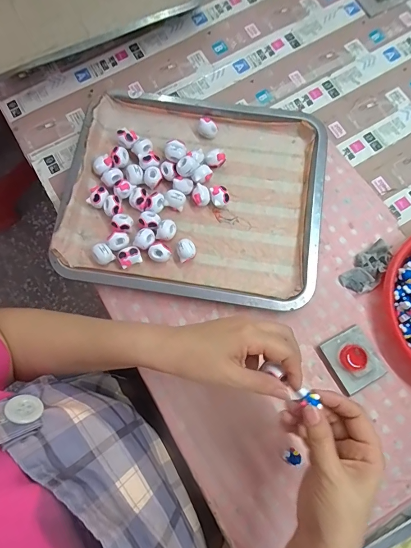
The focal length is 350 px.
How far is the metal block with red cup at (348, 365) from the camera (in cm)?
39.2
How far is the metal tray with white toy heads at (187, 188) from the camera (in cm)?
43.9
